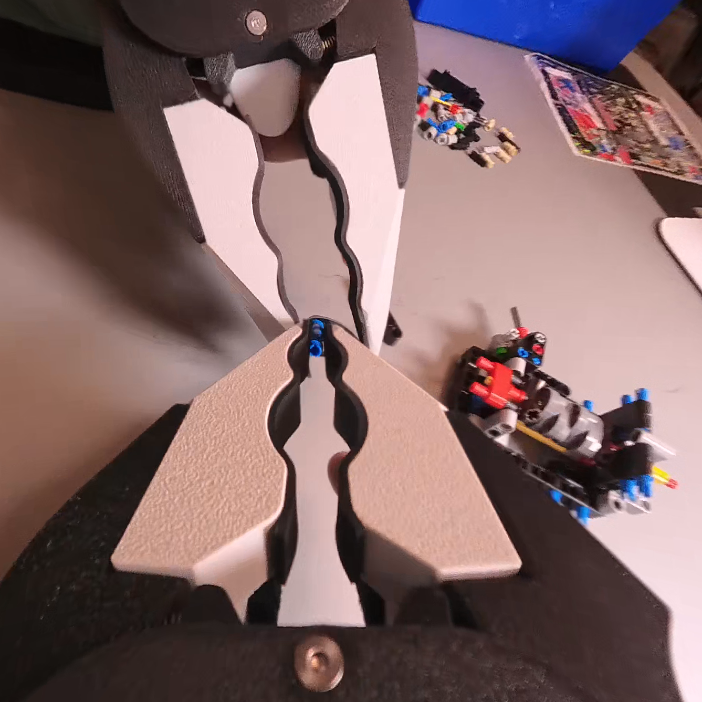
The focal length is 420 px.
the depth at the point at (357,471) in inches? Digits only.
3.1
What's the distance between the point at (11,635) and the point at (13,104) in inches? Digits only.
11.3
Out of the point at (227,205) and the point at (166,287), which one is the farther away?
point at (166,287)
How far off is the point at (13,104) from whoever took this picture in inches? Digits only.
8.9
